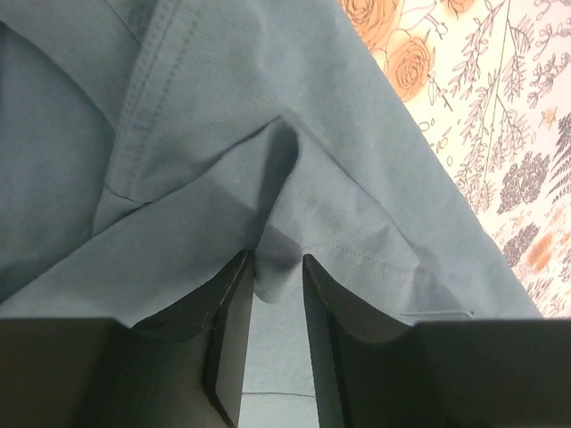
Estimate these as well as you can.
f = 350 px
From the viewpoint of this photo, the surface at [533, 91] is 21.5 centimeters away.
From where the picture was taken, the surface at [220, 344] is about 7.2 centimeters away.
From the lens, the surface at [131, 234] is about 11.6 centimeters away.
